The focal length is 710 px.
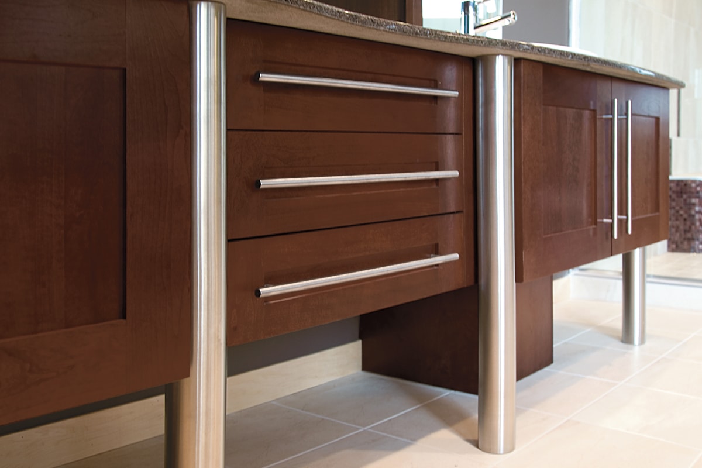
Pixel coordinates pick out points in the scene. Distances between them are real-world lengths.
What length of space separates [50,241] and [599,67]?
131 cm

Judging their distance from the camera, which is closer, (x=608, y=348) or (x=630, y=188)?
(x=630, y=188)

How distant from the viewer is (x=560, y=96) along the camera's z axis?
61.2 inches

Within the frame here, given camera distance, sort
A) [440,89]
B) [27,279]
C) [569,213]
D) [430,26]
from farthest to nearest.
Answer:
[430,26], [569,213], [440,89], [27,279]

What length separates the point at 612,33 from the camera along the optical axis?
3283mm

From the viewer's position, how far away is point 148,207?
32.5 inches

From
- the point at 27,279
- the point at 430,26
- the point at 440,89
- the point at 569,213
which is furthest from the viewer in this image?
the point at 430,26

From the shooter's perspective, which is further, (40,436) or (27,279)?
(40,436)

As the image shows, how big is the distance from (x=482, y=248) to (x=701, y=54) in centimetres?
238

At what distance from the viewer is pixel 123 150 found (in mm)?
804

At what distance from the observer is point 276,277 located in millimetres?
1043

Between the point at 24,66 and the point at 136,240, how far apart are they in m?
0.22

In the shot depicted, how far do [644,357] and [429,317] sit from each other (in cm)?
80

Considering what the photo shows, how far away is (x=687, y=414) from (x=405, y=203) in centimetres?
95

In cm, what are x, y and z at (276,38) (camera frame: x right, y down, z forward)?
(-11, -28, 102)

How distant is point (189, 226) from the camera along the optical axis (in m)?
0.86

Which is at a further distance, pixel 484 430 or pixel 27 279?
pixel 484 430

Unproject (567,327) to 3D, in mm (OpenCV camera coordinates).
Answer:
(800, 345, 2637)

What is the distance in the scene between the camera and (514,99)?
143cm

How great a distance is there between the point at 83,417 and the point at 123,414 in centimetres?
9

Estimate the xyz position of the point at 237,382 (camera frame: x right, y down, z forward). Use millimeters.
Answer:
(-271, 355, 1707)

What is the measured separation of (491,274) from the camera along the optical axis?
1414 mm

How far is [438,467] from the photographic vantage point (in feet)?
4.58
